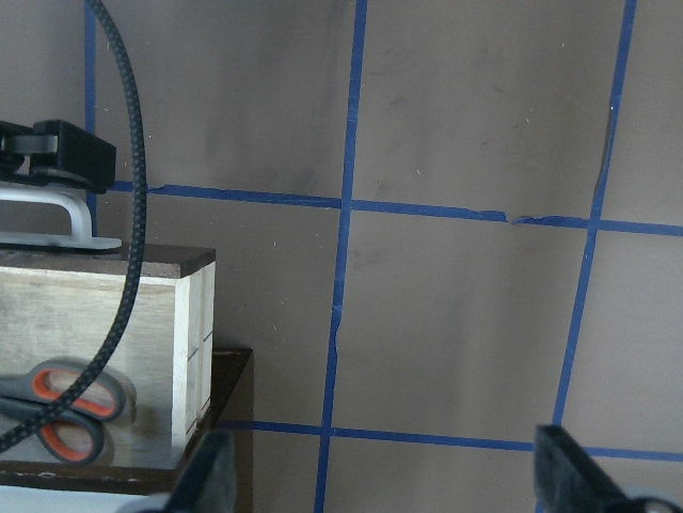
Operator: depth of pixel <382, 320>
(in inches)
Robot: Pixel <382, 320> sits about 19.5 inches away.
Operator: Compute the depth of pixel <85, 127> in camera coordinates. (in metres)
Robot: Somewhere near 0.462 metres.
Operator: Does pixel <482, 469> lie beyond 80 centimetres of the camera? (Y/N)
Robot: N.
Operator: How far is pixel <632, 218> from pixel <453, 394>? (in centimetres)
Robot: About 24.4 centimetres.
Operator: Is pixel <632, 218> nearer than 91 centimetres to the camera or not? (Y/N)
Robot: Y.
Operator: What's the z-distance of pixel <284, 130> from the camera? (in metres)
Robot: It's roughly 0.460 metres from the lens.
